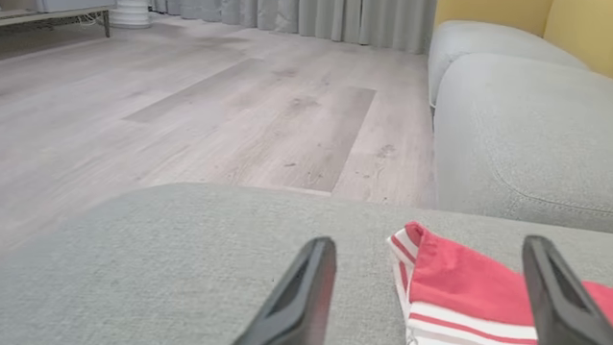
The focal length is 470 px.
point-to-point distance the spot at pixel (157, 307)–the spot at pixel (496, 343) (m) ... 0.18
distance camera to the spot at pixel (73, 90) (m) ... 1.88
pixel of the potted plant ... No potted plant in this image.
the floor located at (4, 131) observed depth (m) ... 1.50
